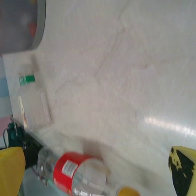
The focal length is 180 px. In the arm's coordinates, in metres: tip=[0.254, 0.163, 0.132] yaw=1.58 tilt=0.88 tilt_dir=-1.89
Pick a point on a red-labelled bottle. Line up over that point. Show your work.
Red-labelled bottle: pixel (75, 174)
Going straight down, the gripper lands at: (189, 106)
Gap right in the image: about -0.131 m
Gap up in the image: about -0.126 m
Image right, in the arm's axes = (cos(yaw), sin(yaw)) = (cos(1.58), sin(1.58)) = (-0.009, 1.000)
Image up, in the arm's axes = (-sin(yaw), cos(yaw)) = (-1.000, -0.009)
Move = gap right * image right + gap up * image up = -0.131 * (-0.009, 1.000) + (-0.126) * (-1.000, -0.009) = (0.127, -0.130) m
New position = tip + move = (0.254, 0.163) + (0.127, -0.130) = (0.381, 0.033) m
Length of the move = sqrt(0.127^2 + (-0.130)^2) = 0.182 m
Lined up before moving (within 0.02 m)? 0.182 >= 0.02, so no
